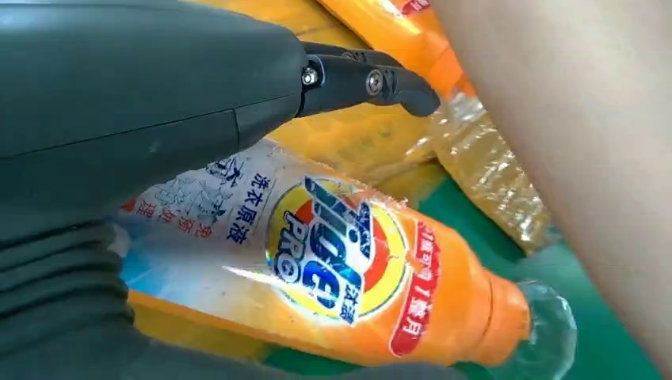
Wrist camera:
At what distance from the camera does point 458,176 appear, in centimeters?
approx. 24.0 centimeters
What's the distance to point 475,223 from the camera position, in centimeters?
approx. 22.9 centimeters
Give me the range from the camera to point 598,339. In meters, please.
approx. 0.217 meters
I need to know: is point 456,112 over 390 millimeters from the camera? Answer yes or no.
no
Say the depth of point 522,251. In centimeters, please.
approx. 23.0 centimeters
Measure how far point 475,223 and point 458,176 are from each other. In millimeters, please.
approx. 35 millimeters
